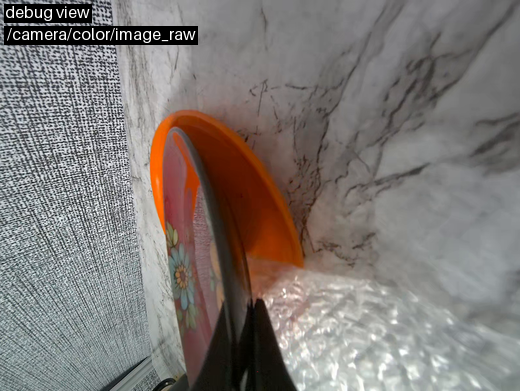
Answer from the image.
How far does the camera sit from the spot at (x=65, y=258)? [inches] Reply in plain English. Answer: Estimated at 13.0 inches.
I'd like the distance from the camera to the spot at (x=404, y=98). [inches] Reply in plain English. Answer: Maybe 2.8 inches.
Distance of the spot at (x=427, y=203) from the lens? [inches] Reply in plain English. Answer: Close to 3.0 inches.
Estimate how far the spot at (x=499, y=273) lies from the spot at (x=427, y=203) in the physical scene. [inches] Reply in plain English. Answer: About 1.0 inches.
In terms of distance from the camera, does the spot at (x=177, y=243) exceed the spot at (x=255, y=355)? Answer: yes
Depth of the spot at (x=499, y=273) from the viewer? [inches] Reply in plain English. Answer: 2.8 inches or so.
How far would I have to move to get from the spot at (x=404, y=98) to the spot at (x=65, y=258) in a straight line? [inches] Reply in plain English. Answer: Close to 18.1 inches.
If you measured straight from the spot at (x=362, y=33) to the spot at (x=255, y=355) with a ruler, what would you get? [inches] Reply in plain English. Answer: About 4.0 inches.
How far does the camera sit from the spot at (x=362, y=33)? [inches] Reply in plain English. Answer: The camera is 2.8 inches from the spot at (x=362, y=33).
